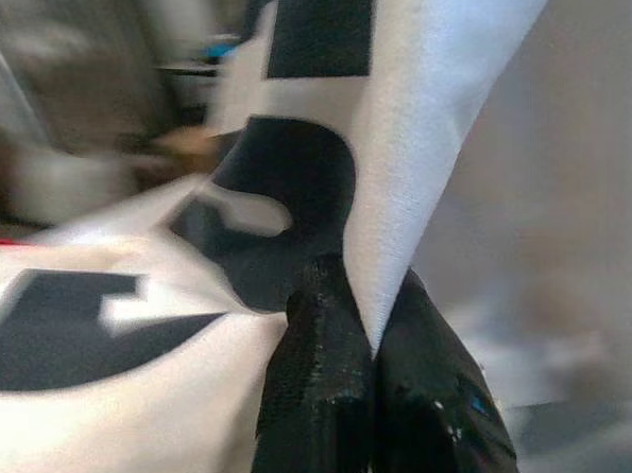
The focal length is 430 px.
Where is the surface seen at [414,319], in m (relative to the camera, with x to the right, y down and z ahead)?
(0.015, 0.012, 0.063)

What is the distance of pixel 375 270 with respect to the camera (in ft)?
0.21

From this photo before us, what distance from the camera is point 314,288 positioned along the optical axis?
67 mm

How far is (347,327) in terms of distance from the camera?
0.06 meters

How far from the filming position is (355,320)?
6.4cm

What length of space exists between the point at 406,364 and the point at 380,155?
29mm

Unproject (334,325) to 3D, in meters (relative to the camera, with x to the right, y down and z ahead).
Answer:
(0.003, 0.013, 0.062)

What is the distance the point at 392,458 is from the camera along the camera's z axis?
59 millimetres

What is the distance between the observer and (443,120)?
6.1 cm

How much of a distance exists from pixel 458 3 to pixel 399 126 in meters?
0.02

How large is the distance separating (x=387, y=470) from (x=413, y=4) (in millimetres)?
65

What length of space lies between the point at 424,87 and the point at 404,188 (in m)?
0.01

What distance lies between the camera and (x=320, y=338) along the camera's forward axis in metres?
0.06

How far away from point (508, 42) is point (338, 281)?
0.146ft

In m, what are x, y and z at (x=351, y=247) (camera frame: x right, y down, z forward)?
(0.006, 0.002, 0.067)

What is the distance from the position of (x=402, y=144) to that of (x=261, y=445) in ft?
0.15

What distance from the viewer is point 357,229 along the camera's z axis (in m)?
0.07

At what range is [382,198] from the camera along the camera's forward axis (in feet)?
0.20
